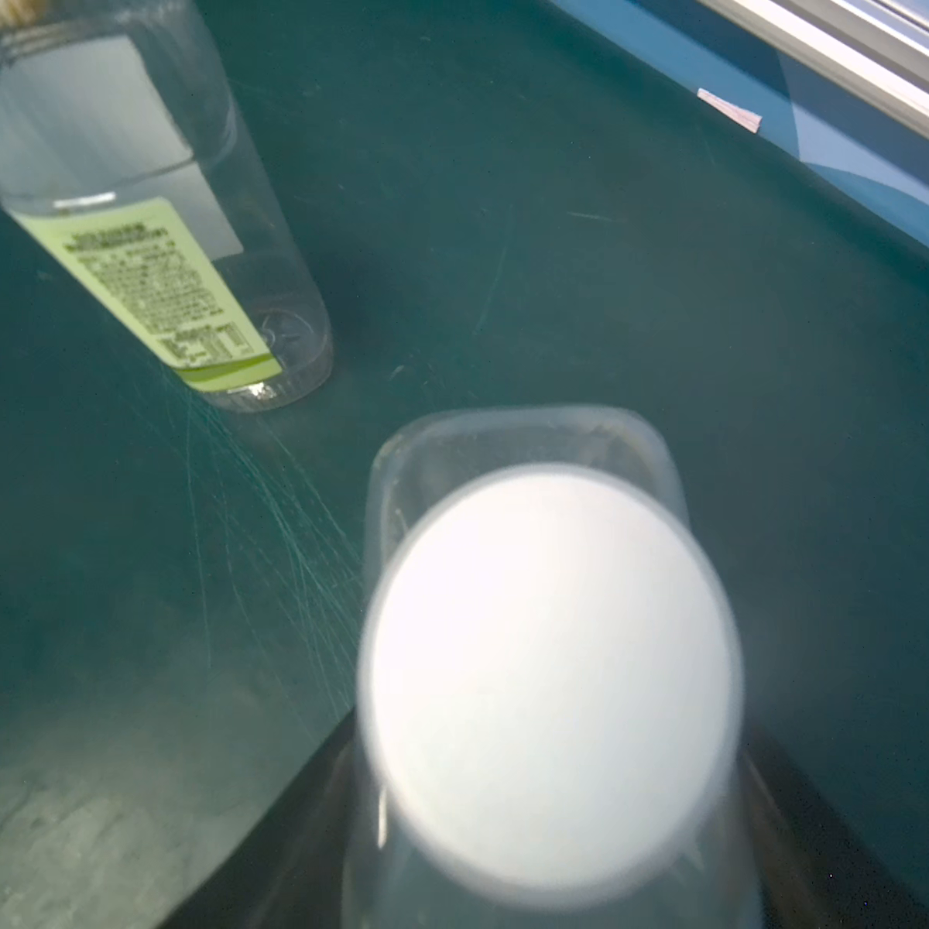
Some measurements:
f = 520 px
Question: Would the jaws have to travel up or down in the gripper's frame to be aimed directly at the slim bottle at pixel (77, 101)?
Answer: up

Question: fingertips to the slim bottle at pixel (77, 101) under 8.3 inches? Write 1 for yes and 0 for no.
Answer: 1

